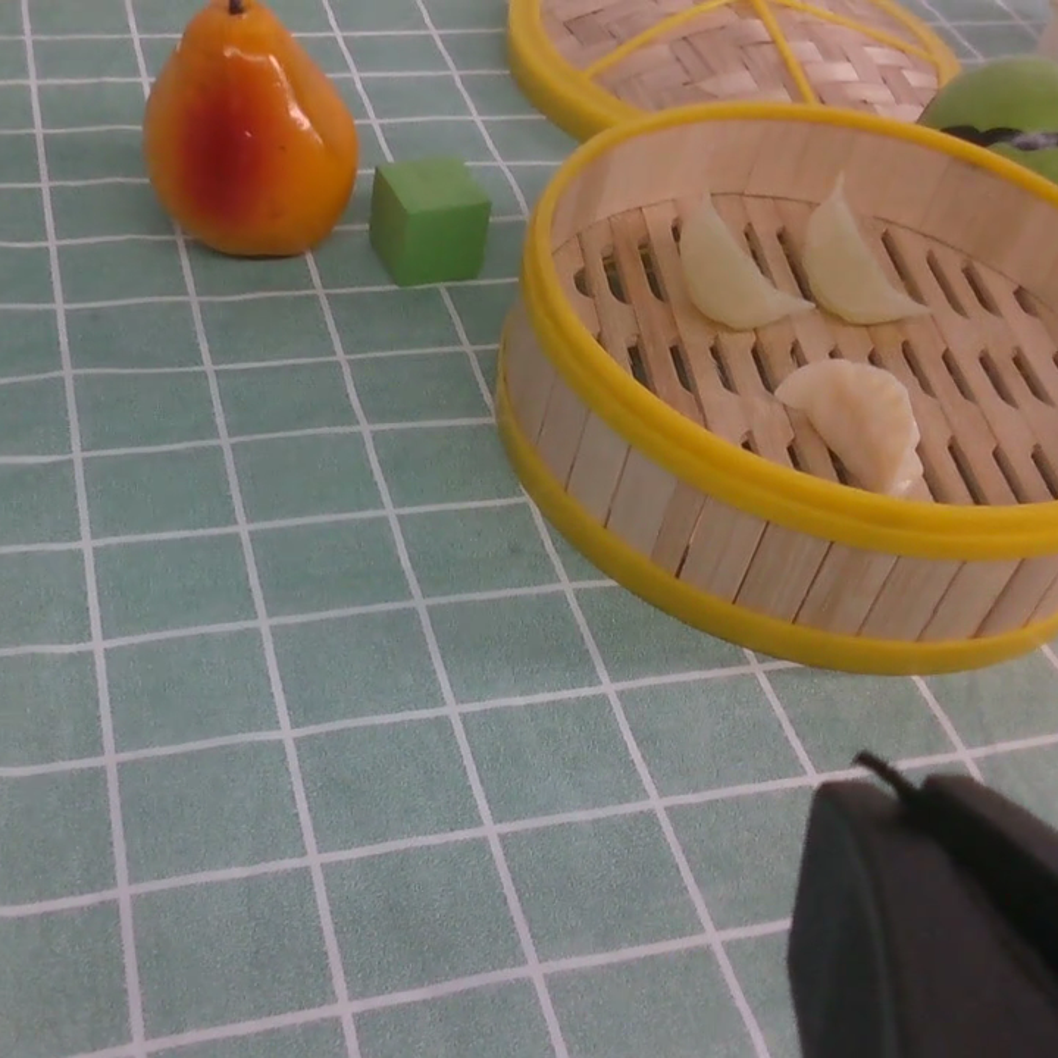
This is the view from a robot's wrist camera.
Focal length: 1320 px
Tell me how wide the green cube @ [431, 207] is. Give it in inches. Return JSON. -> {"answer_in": 1.8}
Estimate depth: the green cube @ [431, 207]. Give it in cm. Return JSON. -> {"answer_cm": 49.0}
